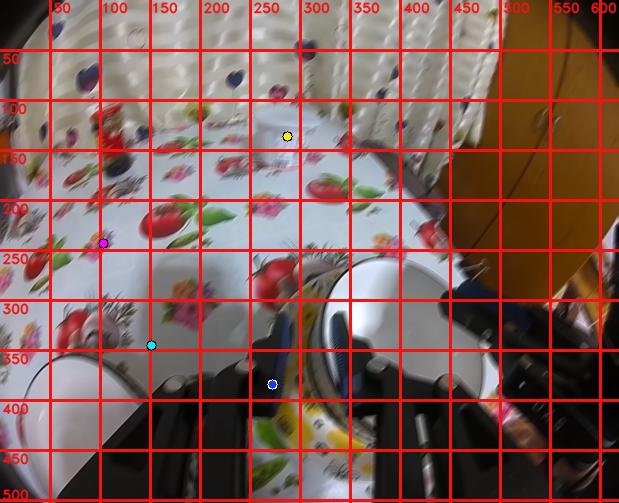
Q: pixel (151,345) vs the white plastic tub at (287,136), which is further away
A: the white plastic tub at (287,136)
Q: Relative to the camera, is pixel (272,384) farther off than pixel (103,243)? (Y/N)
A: N
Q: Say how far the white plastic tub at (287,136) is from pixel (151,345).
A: 33.2 cm
